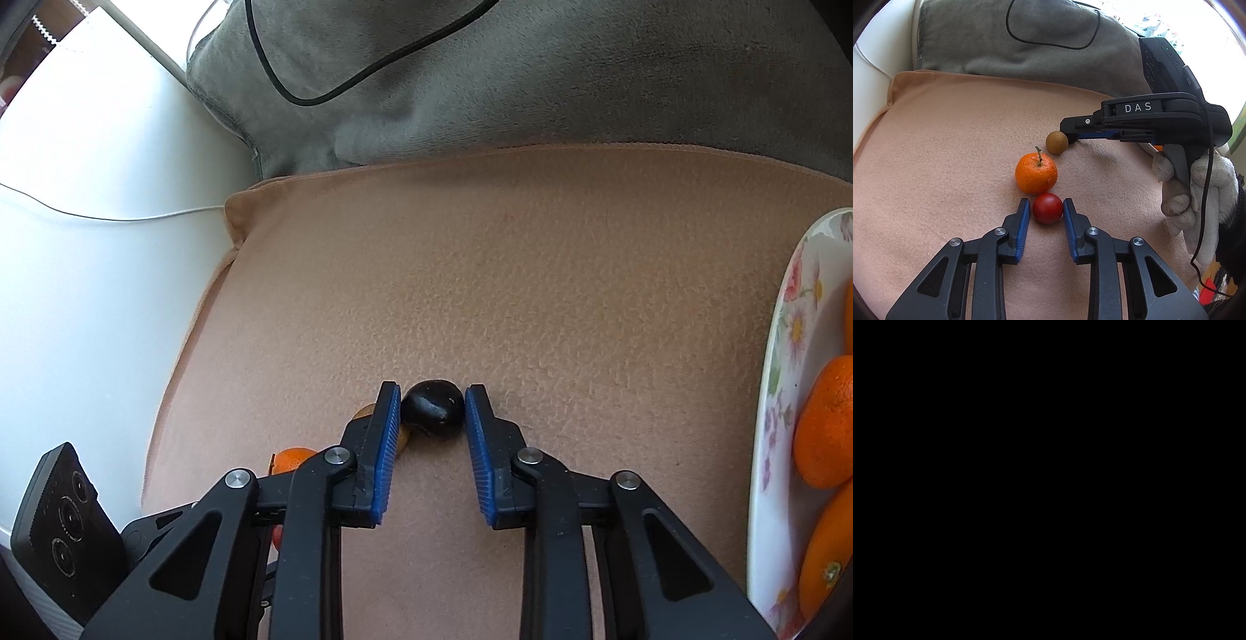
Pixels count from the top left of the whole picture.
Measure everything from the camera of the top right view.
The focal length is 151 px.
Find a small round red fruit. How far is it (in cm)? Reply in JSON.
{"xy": [1047, 208], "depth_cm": 10.9}
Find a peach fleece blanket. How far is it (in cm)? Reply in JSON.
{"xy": [939, 160], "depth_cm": 12.3}
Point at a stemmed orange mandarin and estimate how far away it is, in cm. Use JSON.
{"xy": [1036, 173], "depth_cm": 11.7}
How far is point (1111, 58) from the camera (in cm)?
22.1
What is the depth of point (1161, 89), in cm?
10.6
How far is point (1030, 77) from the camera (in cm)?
24.6
